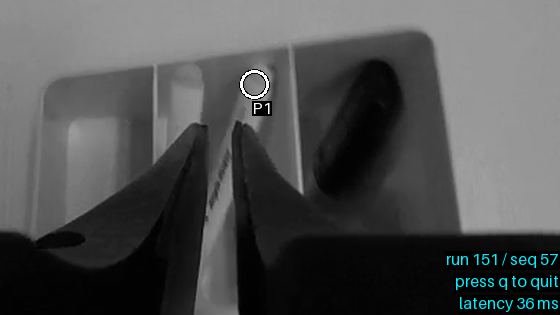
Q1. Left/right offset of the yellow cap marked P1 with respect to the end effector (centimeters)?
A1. right: 1.0

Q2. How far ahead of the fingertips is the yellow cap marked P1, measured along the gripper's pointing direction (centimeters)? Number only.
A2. 6.1

